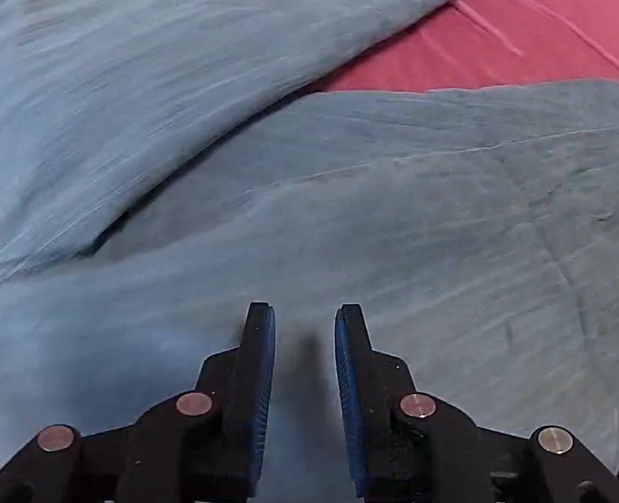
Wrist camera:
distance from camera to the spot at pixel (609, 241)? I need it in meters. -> 0.211 meters
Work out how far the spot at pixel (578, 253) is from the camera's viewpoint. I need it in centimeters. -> 20.3 centimeters
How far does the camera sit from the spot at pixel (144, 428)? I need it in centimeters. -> 7.2 centimeters
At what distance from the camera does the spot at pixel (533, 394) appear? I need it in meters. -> 0.173 meters
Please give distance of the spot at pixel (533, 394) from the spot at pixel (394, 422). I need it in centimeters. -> 12.6 centimeters
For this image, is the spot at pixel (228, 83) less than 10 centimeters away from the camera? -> No
